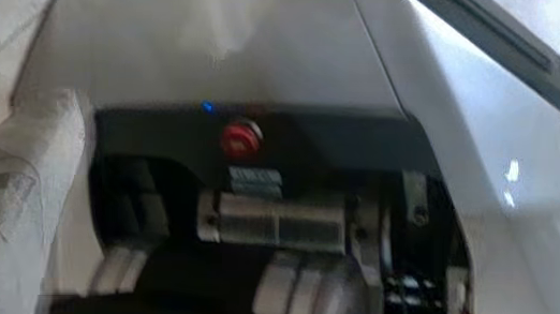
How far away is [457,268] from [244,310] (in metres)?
0.23

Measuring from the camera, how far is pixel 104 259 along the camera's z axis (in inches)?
19.12

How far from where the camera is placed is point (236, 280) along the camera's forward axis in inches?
17.68

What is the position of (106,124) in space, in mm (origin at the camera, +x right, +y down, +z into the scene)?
(-134, -25, 539)

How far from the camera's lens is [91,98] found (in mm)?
528

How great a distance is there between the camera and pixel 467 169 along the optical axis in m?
0.46

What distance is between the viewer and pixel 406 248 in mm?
593

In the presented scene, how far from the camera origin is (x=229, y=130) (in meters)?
0.50

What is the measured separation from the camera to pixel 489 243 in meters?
0.48

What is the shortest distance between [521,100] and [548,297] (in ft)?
0.53

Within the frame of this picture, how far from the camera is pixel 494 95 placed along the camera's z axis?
0.42 metres

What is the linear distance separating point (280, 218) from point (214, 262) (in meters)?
0.12

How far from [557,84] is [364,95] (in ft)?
0.41

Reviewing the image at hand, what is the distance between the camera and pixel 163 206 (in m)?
0.60

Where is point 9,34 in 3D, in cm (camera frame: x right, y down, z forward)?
(-33.1, -15.0, 84.3)

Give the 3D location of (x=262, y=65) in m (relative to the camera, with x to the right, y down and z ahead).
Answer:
(-0.011, -0.061, 0.459)

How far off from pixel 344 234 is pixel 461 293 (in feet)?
0.38
